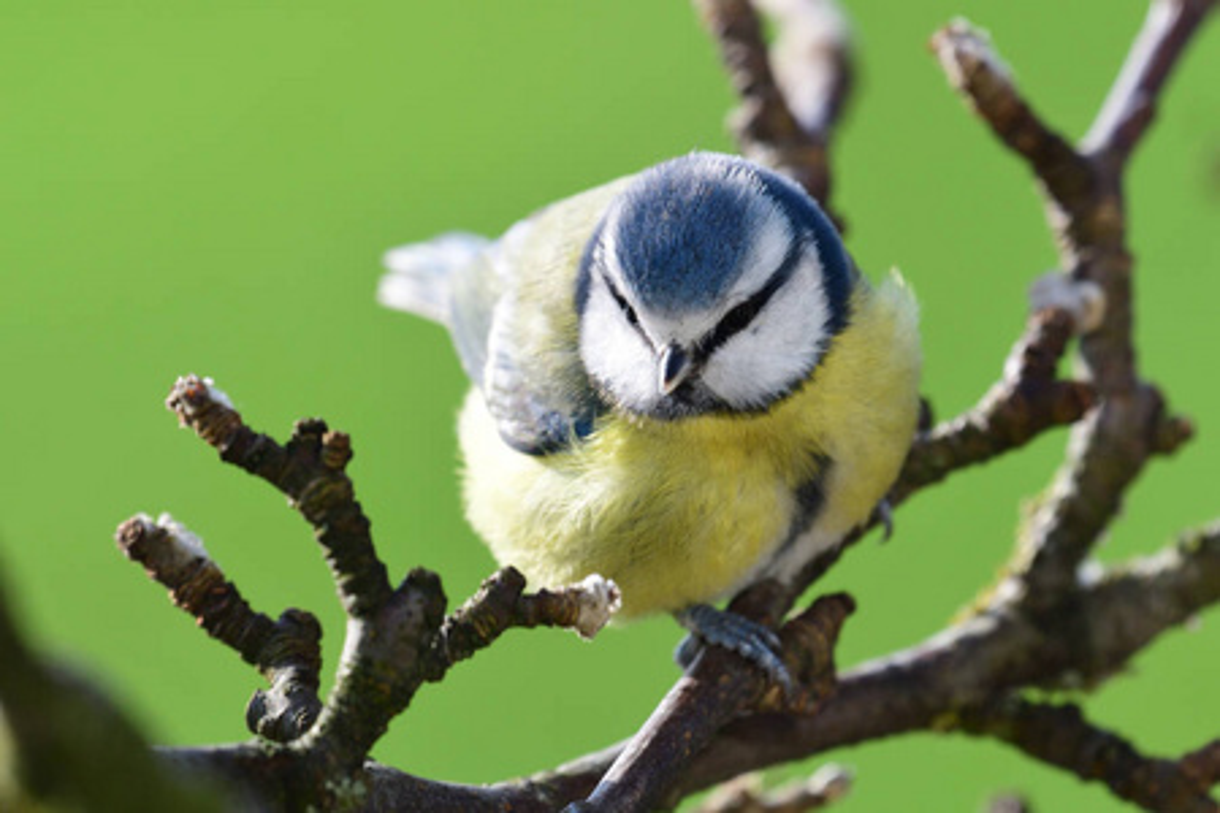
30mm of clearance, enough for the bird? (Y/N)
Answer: N
